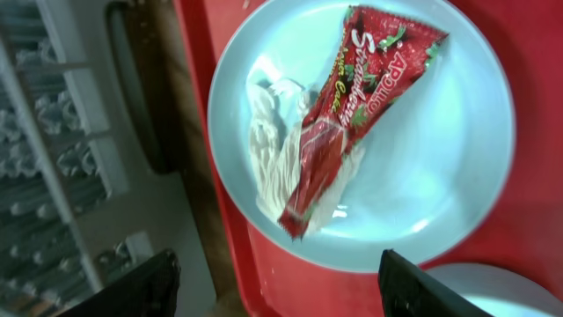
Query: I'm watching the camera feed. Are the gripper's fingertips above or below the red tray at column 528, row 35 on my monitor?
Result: below
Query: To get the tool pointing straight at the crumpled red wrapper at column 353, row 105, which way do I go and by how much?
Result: right 41 millimetres / up 31 millimetres
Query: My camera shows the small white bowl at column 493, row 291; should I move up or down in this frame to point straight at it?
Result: down
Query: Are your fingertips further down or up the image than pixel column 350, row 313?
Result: up
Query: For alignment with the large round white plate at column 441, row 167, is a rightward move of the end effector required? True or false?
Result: true
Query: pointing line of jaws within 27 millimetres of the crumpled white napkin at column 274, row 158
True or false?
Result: true
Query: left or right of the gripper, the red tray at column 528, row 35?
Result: right
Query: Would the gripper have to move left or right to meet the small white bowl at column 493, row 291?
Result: right
